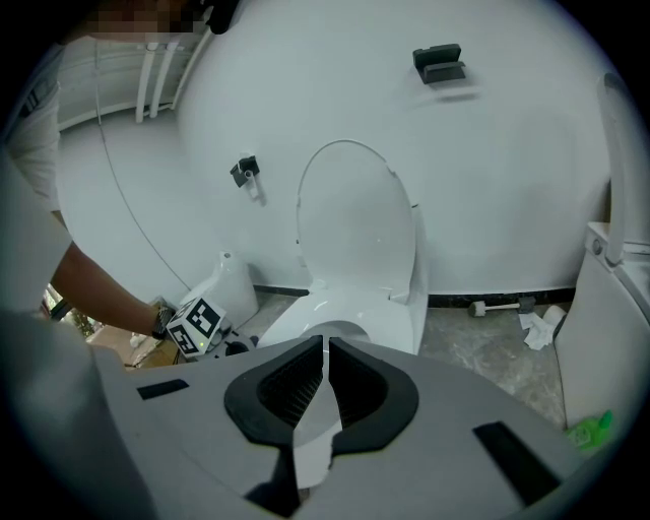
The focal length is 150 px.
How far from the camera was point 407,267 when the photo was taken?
0.348 meters

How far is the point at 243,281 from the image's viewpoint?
1161mm

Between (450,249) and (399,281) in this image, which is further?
(450,249)

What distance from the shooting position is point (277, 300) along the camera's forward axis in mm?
1382

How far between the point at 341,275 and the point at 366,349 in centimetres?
39.1

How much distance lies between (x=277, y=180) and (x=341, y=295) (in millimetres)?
768

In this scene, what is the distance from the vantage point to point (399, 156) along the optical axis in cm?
49.3

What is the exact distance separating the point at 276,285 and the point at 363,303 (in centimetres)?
118.2

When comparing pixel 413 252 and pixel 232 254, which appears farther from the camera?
pixel 232 254

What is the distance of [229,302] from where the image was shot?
1.081 meters

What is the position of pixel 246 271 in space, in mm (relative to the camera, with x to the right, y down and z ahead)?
(-684, 76, 1211)

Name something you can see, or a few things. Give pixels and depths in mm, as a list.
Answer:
- toilet [354,305]: 388 mm

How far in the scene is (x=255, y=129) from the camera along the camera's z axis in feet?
2.284

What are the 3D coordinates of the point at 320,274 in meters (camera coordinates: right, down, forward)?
(-0.024, 0.041, 0.516)

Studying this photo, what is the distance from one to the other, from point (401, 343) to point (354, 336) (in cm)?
21.2

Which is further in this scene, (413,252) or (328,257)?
(328,257)

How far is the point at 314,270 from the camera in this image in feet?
1.720

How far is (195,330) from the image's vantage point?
0.602 ft
